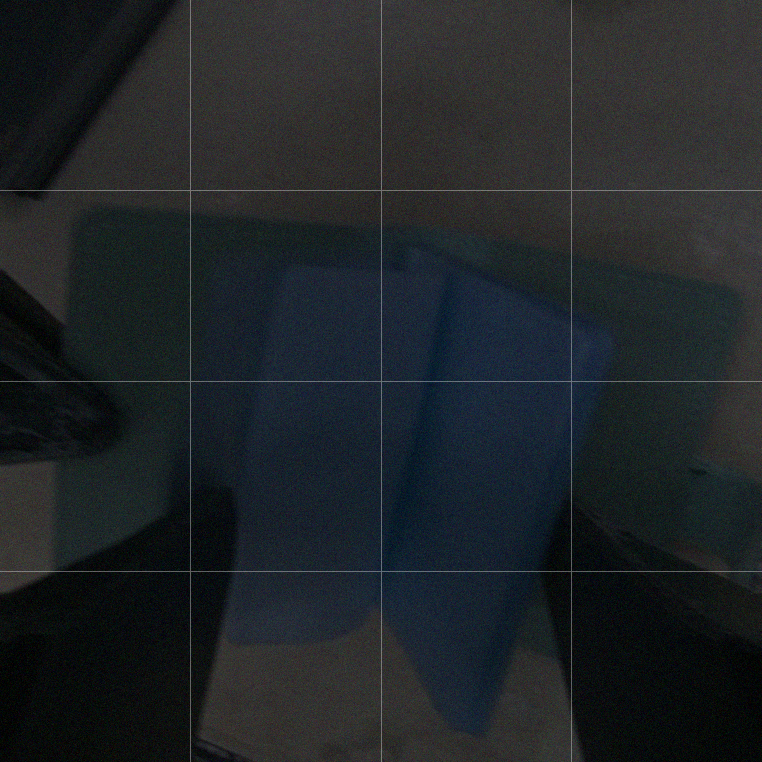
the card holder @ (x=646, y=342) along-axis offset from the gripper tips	4.0 cm
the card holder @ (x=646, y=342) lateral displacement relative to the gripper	Right: 6.3 cm
